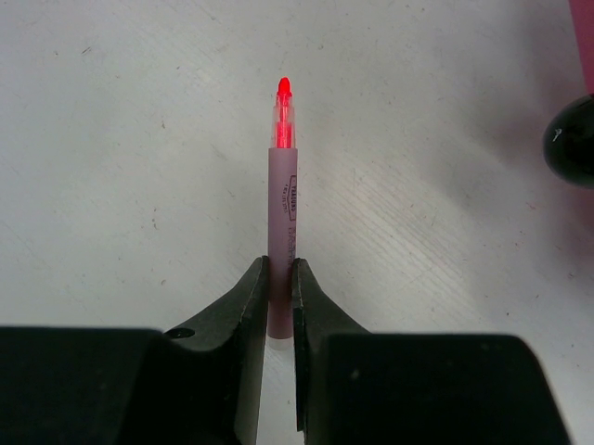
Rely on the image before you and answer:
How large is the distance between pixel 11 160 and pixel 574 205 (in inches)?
12.48

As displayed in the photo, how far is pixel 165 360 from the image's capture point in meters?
0.04

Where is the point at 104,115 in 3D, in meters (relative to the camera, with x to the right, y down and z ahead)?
(-0.113, -0.066, 0.210)

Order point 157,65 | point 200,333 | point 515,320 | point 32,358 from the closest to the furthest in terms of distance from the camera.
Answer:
point 32,358, point 200,333, point 515,320, point 157,65

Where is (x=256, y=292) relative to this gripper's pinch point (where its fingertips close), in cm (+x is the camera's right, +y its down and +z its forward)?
(-0.5, 0.2, -4.4)

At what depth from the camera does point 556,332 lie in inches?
7.28

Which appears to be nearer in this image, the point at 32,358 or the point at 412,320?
the point at 32,358

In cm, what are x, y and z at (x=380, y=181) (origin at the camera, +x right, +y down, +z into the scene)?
(4.5, -2.5, 19.5)

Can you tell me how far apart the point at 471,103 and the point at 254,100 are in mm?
117

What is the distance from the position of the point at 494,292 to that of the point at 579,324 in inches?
1.77

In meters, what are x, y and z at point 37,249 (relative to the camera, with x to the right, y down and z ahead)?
(-0.153, 0.013, 0.211)

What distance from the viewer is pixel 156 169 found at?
0.21 meters

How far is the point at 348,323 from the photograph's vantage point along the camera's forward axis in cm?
8.5

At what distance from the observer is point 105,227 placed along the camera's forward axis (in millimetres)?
208

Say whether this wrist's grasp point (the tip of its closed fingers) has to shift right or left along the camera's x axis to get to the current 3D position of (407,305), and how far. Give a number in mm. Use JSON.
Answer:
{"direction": "right", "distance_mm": 65}

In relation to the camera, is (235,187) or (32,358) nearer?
(32,358)

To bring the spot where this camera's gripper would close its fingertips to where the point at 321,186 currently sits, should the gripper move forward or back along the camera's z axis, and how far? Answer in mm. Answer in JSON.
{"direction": "forward", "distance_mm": 49}

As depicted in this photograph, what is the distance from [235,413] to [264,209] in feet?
0.46

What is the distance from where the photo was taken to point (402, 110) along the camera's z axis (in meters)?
0.20

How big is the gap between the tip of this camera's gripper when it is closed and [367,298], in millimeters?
66

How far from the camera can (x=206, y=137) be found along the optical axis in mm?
205

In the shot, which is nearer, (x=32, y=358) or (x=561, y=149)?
(x=32, y=358)

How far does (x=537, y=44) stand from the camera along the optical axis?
191mm

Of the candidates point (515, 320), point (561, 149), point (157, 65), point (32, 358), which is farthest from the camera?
point (157, 65)

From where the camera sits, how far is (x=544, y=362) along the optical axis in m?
0.18

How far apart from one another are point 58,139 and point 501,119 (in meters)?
0.25

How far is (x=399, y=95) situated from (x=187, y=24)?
0.418 feet
